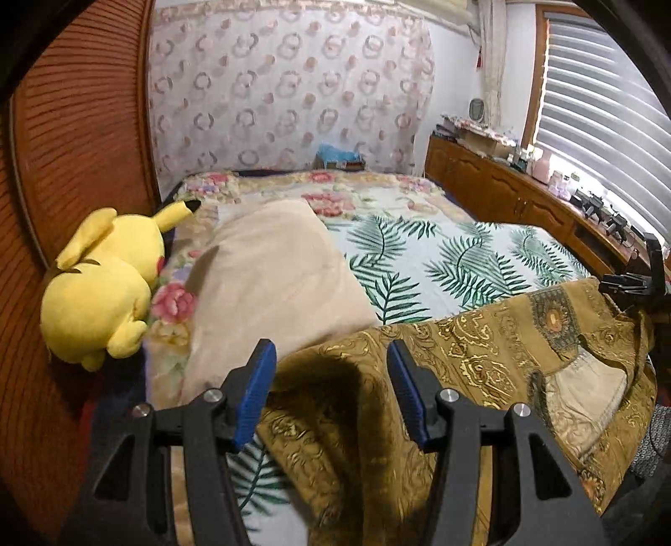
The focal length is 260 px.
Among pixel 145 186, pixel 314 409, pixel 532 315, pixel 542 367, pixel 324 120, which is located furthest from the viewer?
pixel 324 120

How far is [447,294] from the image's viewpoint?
270 mm

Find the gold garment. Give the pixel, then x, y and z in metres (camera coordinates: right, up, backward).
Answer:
[461, 357], at (0.109, -0.066, -0.194)

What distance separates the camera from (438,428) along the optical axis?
2.45 inches

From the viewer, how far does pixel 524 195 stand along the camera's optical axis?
121.8 centimetres

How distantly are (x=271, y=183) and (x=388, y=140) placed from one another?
125.6 cm

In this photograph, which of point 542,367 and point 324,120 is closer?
point 542,367

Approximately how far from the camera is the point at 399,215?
3.443 ft

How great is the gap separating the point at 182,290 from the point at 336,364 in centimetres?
49.6

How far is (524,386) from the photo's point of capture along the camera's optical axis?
173mm

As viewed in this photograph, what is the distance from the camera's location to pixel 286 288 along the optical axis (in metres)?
0.206

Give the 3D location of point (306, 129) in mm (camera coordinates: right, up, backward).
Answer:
(-209, 1141, -1725)

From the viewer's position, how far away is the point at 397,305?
0.255m

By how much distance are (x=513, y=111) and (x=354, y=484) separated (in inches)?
96.19

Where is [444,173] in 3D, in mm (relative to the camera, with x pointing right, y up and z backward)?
(942, 902, -1935)

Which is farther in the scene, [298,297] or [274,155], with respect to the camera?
[274,155]

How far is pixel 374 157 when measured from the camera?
197.9 cm

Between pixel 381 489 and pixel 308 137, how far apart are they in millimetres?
2067
